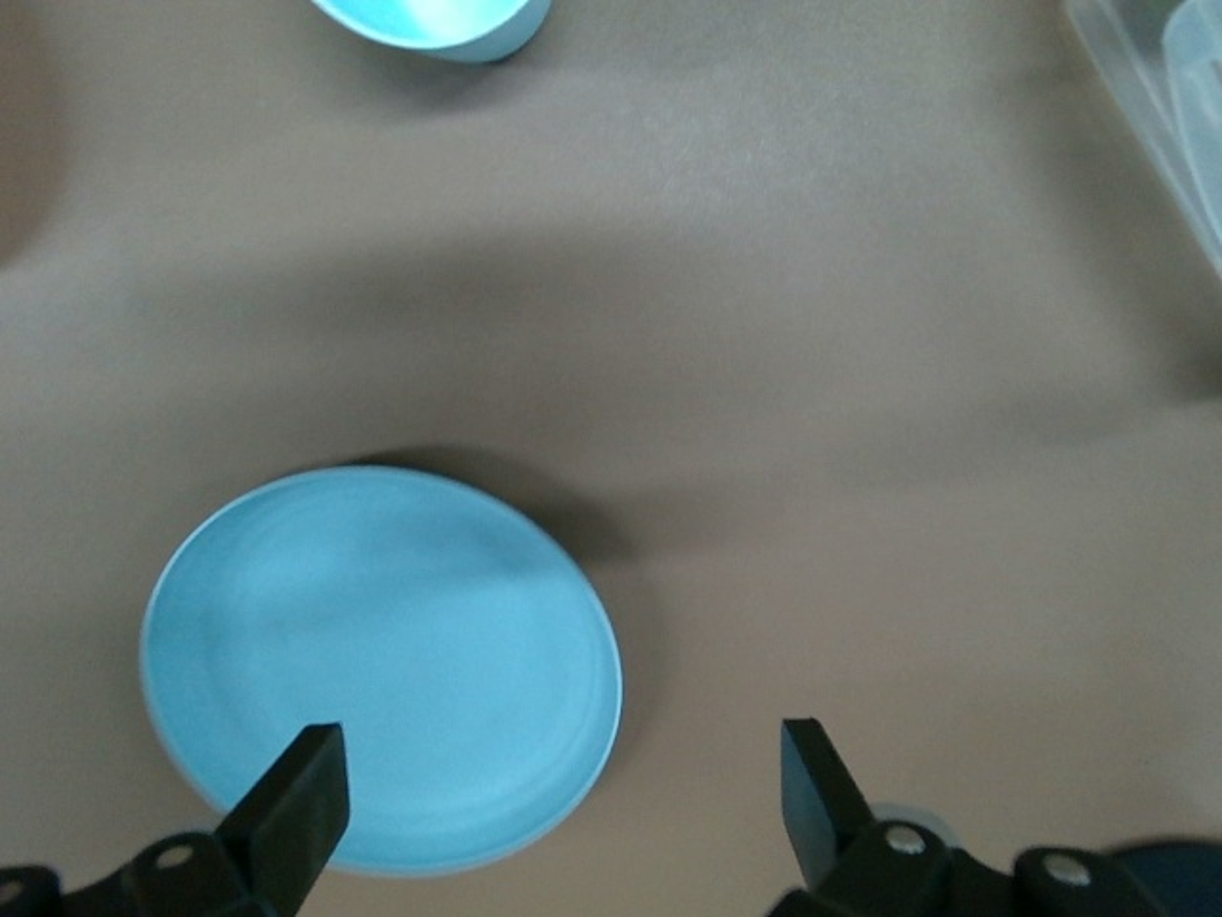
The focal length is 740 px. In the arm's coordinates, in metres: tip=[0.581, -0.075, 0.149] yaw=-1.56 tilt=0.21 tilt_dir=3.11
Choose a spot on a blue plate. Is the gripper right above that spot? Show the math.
Blue plate: pixel (388, 602)
Where the gripper would land: (589, 490)
Gap right in the picture ≈ -0.088 m
Gap up in the picture ≈ -0.051 m
Picture right, in the arm's axes = (cos(yaw), sin(yaw)) = (cos(-1.56), sin(-1.56)) = (0.011, -1.000)
Picture up, in the arm's axes = (-sin(yaw), cos(yaw)) = (1.000, 0.011)
Move = gap right * picture right + gap up * picture up = -0.088 * (0.011, -1.000) + (-0.051) * (1.000, 0.011) = (-0.052, 0.087) m
Target = tip + move = (0.581, -0.075) + (-0.052, 0.087) = (0.529, 0.012) m
Distance to move = sqrt((-0.052)^2 + 0.087^2) = 0.101 m
Lined up (within 0.02 m)? 0.101 >= 0.02, so no
